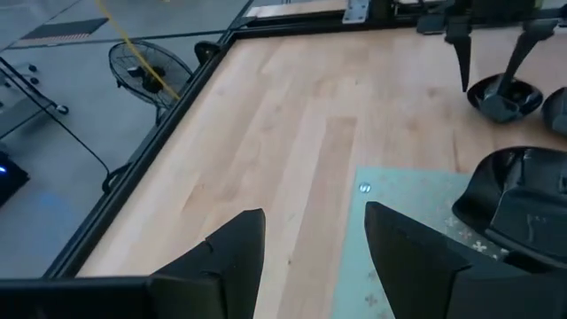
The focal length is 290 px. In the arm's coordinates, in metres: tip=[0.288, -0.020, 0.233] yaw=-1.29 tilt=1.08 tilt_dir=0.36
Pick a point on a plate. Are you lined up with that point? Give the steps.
Plate: pixel (519, 204)
Going straight down, the gripper lands at: (327, 297)
Gap right in the image ~ 0.138 m
Gap up in the image ~ 0.050 m
Image right, in the arm's axes = (cos(yaw), sin(yaw)) = (cos(-1.29), sin(-1.29)) = (0.277, -0.961)
Image up, in the arm's axes = (-sin(yaw), cos(yaw)) = (0.961, 0.277)
Move = gap right * image right + gap up * image up = 0.138 * (0.277, -0.961) + 0.050 * (0.961, 0.277) = (0.086, -0.119) m
Goal = tip + move = (0.288, -0.020) + (0.086, -0.119) = (0.374, -0.139) m
Length of the move = sqrt(0.086**2 + (-0.119)**2) = 0.147 m
Lined up (within 0.02 m)? 0.147 >= 0.02, so no
